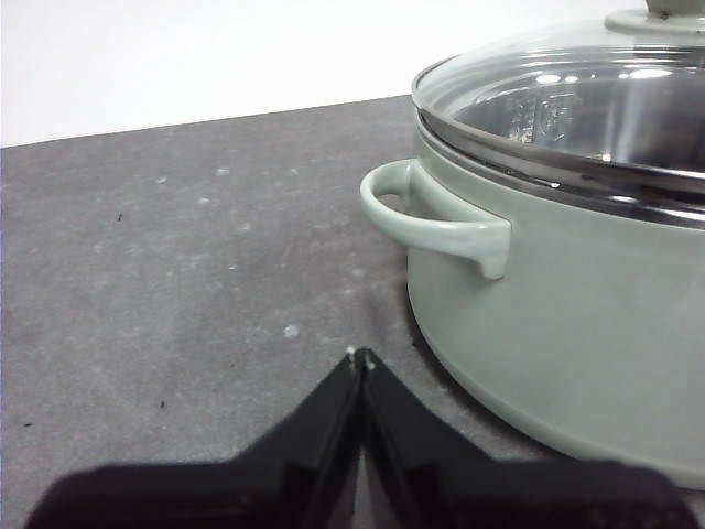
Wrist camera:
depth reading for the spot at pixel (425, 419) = 9.2 cm
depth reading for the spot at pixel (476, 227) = 17.8 cm
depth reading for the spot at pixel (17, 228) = 48.0 cm
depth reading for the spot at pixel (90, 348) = 32.8 cm
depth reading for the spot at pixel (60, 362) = 31.9 cm
